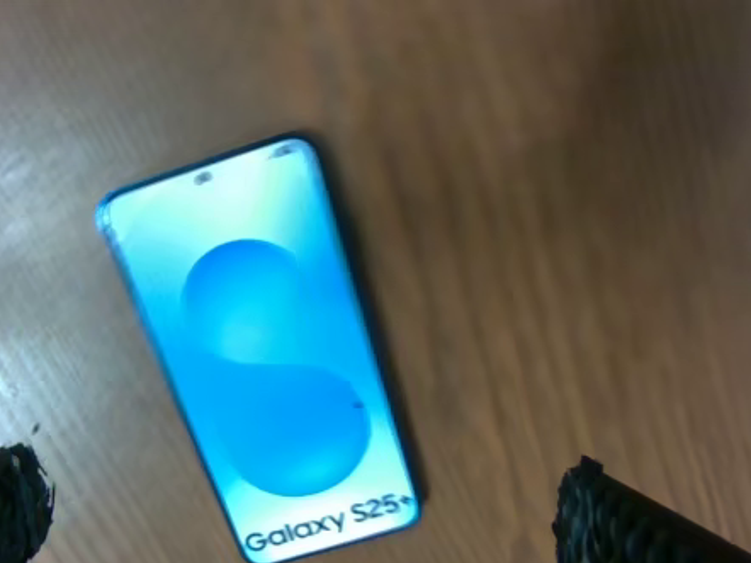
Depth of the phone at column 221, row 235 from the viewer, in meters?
0.19 meters.
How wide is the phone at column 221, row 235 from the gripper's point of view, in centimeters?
Something like 7 centimeters.
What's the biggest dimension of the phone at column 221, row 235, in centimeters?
Roughly 16 centimeters.
